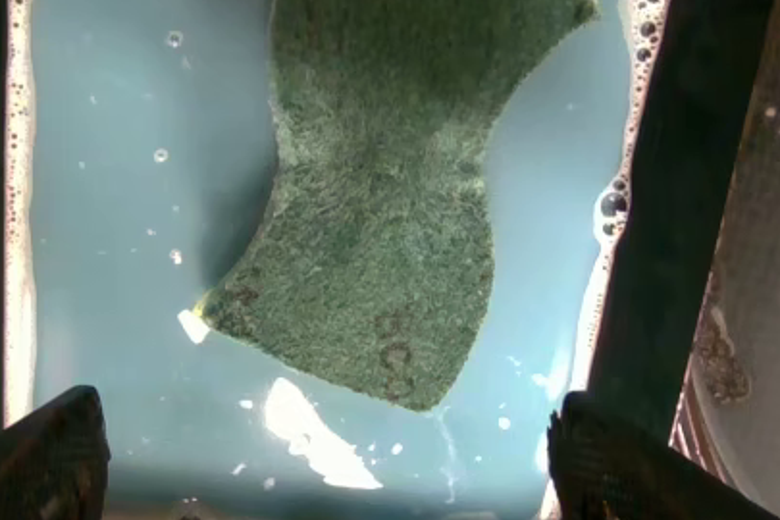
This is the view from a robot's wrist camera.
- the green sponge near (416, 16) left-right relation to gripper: right
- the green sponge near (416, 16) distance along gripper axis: 7.5 cm
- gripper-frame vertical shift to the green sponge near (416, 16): up by 4.8 cm
